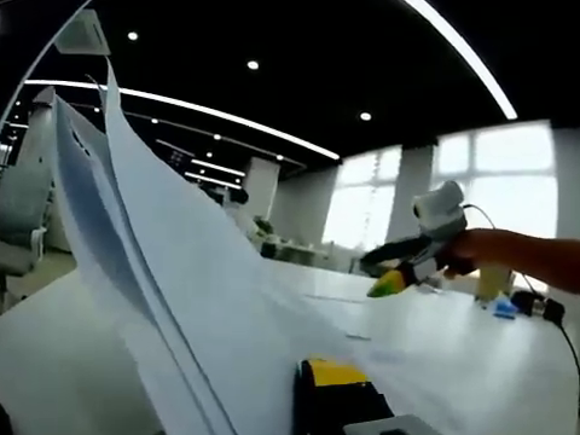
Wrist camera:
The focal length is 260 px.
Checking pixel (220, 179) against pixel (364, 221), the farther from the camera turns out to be pixel (220, 179).
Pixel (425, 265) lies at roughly 0.3 m from the camera.
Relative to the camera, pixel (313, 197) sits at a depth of 5.9 m.
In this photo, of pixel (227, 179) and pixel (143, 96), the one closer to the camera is pixel (143, 96).
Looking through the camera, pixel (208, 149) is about 6.2 m away.
